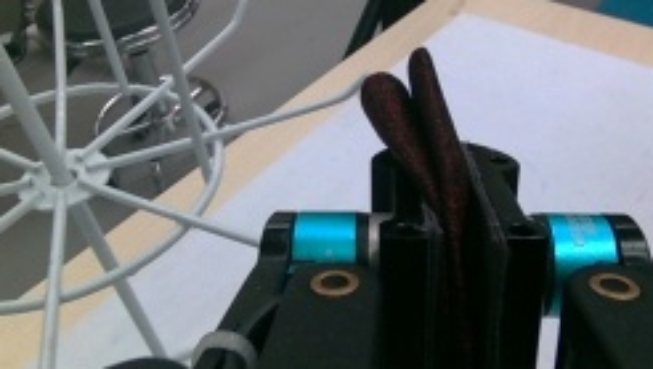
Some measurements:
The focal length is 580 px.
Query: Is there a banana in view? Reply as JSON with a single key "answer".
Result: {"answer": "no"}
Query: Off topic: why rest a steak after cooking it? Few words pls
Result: So it keeps its juices
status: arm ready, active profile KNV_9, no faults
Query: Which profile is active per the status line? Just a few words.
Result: Profile KNV_9
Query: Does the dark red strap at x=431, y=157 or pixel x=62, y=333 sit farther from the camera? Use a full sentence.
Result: In terms of distance to the camera, between the dark red strap at x=431, y=157 and pixel x=62, y=333 the larger belongs to pixel x=62, y=333.
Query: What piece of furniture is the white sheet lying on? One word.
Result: Table
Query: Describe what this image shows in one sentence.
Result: A black gripper with blue cylindrical parts is holding a folded dark red piece of material, with a white wire rack to the left.
